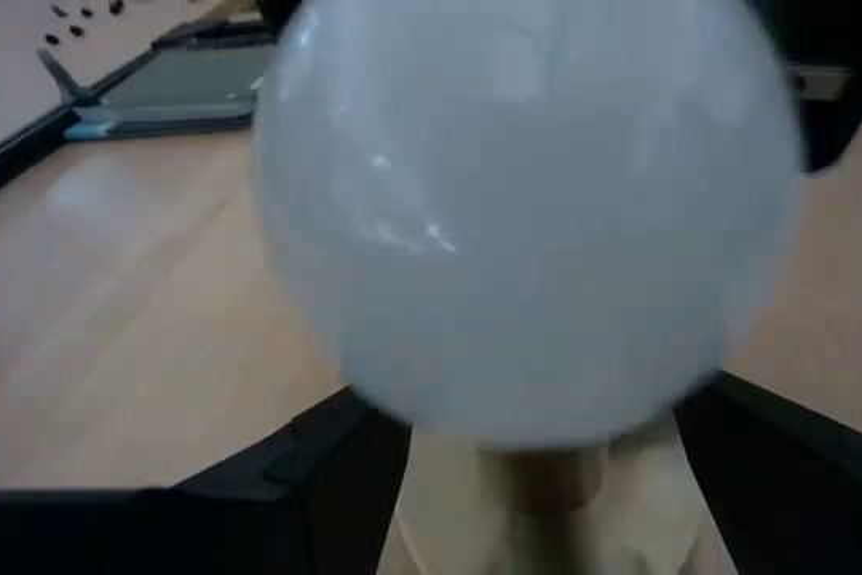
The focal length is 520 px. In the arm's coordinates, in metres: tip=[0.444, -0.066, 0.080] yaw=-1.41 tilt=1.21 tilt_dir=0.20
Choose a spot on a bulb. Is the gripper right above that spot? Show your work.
Bulb: at (527, 152)
Where the gripper would land: (553, 535)
Gap right in the image ≈ 0.000 m
Gap up in the image ≈ -0.013 m, ignoring height (the point only appears above the landing spot because of the viewpoint)
Image right, in the arm's axes = (cos(yaw), sin(yaw)) = (cos(-1.41), sin(-1.41)) = (0.160, -0.987)
Image up, in the arm's axes = (-sin(yaw), cos(yaw)) = (0.987, 0.160)
Move = gap right × image right + gap up × image up = 0.000 × (0.160, -0.987) + (-0.013) × (0.987, 0.160) = (-0.013, -0.002) m
New position = tip + move = (0.444, -0.066) + (-0.013, -0.002) = (0.431, -0.068) m
Length of the move = √((-0.013)² + (-0.002)²) = 0.013 m
Lined up (within 0.02 m)? 0.013 < 0.02, so yes
